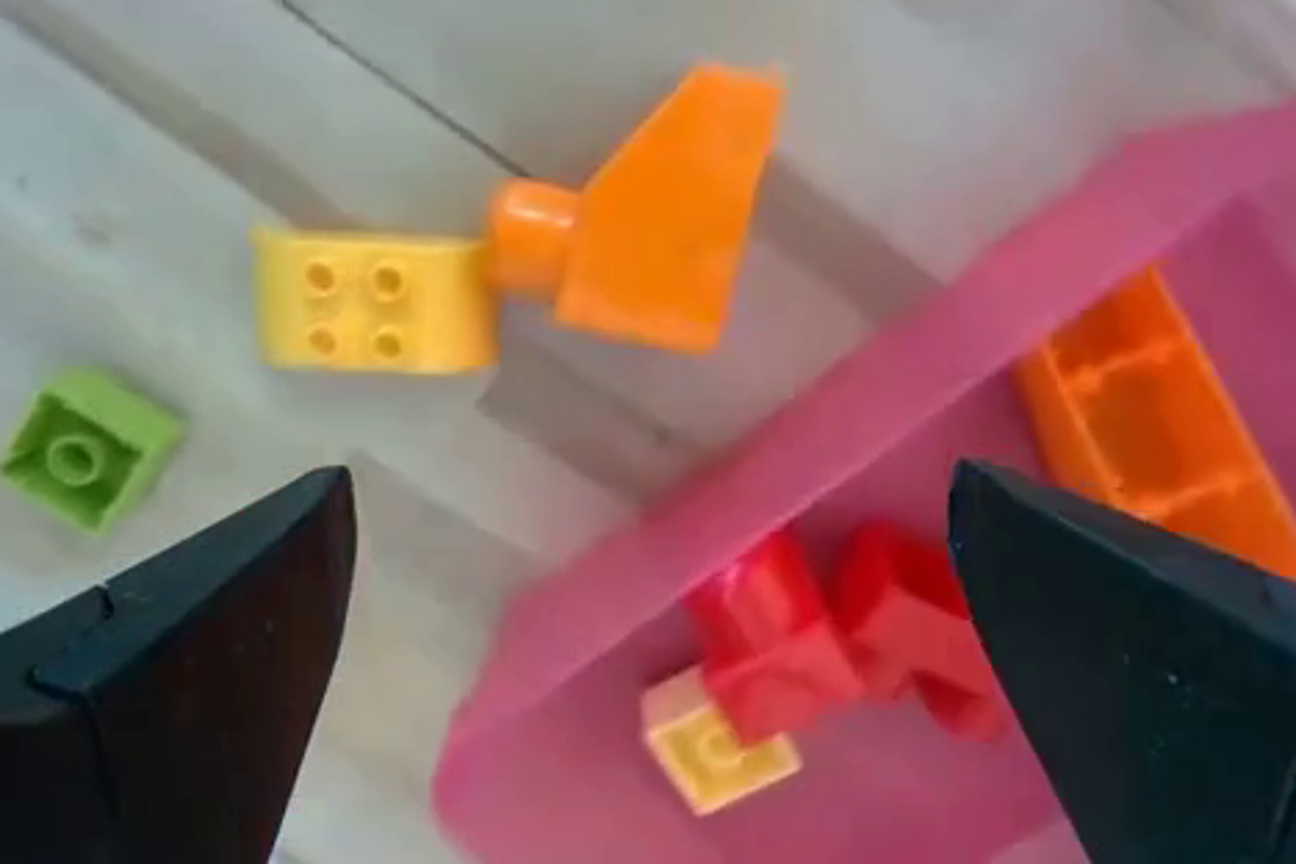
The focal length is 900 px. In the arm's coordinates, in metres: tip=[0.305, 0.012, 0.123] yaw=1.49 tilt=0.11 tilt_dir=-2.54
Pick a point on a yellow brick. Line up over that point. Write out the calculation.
Yellow brick: at (372, 306)
Going straight down, the gripper lands at: (665, 323)
Error right in the picture: about -0.070 m
Error up in the picture: about 0.001 m
Picture right, in the arm's axes = (cos(yaw), sin(yaw)) = (cos(1.49), sin(1.49)) = (0.081, 0.997)
Picture up, in the arm's axes = (-sin(yaw), cos(yaw)) = (-0.997, 0.081)
Move = error right * picture right + error up * picture up = -0.070 * (0.081, 0.997) + 0.001 * (-0.997, 0.081) = (-0.007, -0.070) m
New position = tip + move = (0.305, 0.012) + (-0.007, -0.070) = (0.298, -0.058) m
Distance to move = sqrt((-0.007)^2 + (-0.070)^2) = 0.070 m
Lined up already (within 0.02 m)? 0.070 >= 0.02, so no
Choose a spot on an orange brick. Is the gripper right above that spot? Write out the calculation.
Orange brick: at (649, 217)
Going straight down, the gripper lands at: (665, 323)
Error right in the picture: about -0.005 m
Error up in the picture: about 0.024 m
Picture right, in the arm's axes = (cos(yaw), sin(yaw)) = (cos(1.49), sin(1.49)) = (0.081, 0.997)
Picture up, in the arm's axes = (-sin(yaw), cos(yaw)) = (-0.997, 0.081)
Move = error right * picture right + error up * picture up = -0.005 * (0.081, 0.997) + 0.024 * (-0.997, 0.081) = (-0.024, -0.003) m
New position = tip + move = (0.305, 0.012) + (-0.024, -0.003) = (0.281, 0.009) m
Distance to move = sqrt((-0.024)^2 + (-0.003)^2) = 0.024 m
Lined up (within 0.02 m)? 0.024 >= 0.02, so no
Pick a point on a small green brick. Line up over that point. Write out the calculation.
Small green brick: at (92, 447)
Going straight down, the gripper lands at: (665, 323)
Error right in the picture: about -0.145 m
Error up in the picture: about -0.037 m
Picture right, in the arm's axes = (cos(yaw), sin(yaw)) = (cos(1.49), sin(1.49)) = (0.081, 0.997)
Picture up, in the arm's axes = (-sin(yaw), cos(yaw)) = (-0.997, 0.081)
Move = error right * picture right + error up * picture up = -0.145 * (0.081, 0.997) + (-0.037) * (-0.997, 0.081) = (0.025, -0.148) m
New position = tip + move = (0.305, 0.012) + (0.025, -0.148) = (0.330, -0.136) m
Distance to move = sqrt(0.025^2 + (-0.148)^2) = 0.150 m
Lined up already (within 0.02 m)? 0.150 >= 0.02, so no
